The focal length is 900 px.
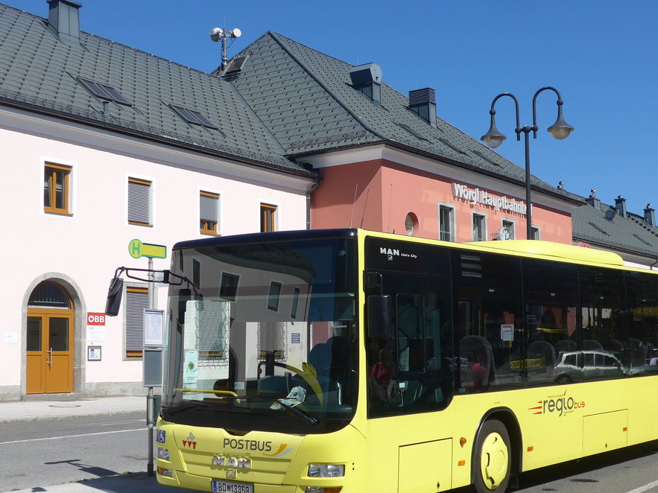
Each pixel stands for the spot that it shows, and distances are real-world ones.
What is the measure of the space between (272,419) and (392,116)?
3347 cm

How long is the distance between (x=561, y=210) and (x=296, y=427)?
40.5 m

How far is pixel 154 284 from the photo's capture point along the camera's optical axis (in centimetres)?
918

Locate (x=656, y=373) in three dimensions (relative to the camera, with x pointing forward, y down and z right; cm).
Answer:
(1283, 184, 473)

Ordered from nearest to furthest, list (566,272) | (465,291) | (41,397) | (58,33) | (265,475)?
1. (265,475)
2. (465,291)
3. (566,272)
4. (41,397)
5. (58,33)

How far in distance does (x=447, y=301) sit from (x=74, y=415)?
1448 centimetres

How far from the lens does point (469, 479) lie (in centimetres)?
871

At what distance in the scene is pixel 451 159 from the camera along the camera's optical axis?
120 feet

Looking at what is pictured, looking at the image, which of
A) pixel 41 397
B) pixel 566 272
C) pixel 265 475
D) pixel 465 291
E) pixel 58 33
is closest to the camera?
pixel 265 475

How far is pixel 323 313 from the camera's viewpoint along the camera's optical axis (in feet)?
25.1

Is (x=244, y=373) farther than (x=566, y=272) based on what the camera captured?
No

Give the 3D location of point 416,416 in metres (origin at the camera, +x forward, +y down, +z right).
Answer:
(8.10, 1.54, 0.79)

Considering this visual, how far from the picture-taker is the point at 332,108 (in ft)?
121

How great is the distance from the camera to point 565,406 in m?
10.4

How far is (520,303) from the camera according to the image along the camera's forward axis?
32.4ft

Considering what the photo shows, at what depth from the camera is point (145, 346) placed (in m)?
9.50

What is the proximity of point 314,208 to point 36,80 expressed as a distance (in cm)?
1189

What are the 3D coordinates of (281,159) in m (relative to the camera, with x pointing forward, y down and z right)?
(34.44, -3.29, -1.80)

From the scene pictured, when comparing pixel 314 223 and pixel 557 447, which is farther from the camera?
pixel 314 223

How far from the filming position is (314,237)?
788 cm

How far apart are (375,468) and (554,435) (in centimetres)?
336

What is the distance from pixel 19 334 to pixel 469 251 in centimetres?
1855

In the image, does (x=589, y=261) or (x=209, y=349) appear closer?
(x=209, y=349)
